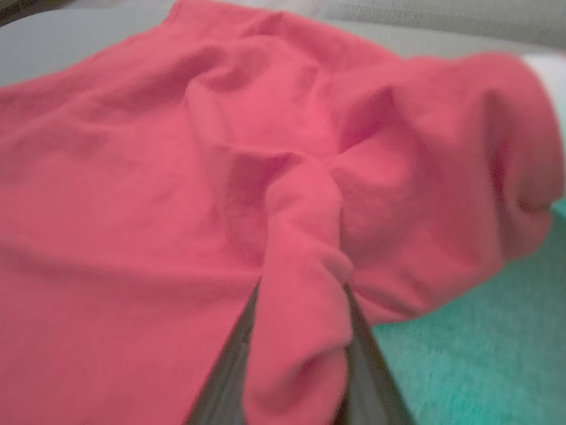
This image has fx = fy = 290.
Input: camera to the point at (423, 352) distance pls
I need it in millimeters.
Output: 89 mm
Input: between the point at (105, 203) and the point at (6, 73) which is further from camera
Output: the point at (6, 73)
Input: Check whether the distance from the camera to the point at (136, 190) exceeds 90 mm.
Output: yes
Input: Farther one, the point at (268, 36) or the point at (107, 234)?
Output: the point at (268, 36)
Input: Give me the depth of the point at (23, 257). I need it in millimeters.
Output: 137 mm
Input: Between the point at (268, 36) and the point at (23, 257), how far is it, in millimeters?
Output: 199 mm
